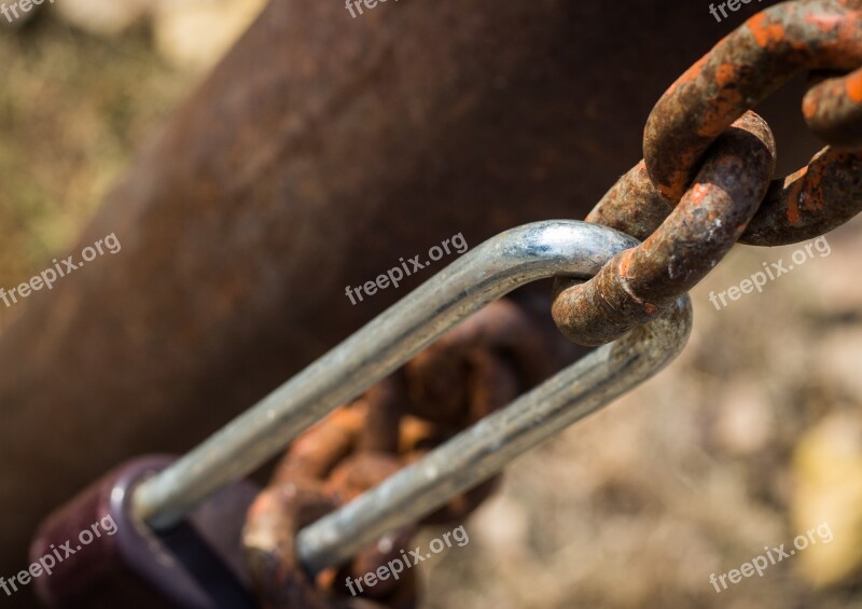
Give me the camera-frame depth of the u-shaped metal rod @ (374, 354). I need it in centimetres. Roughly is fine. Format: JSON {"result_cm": 15}
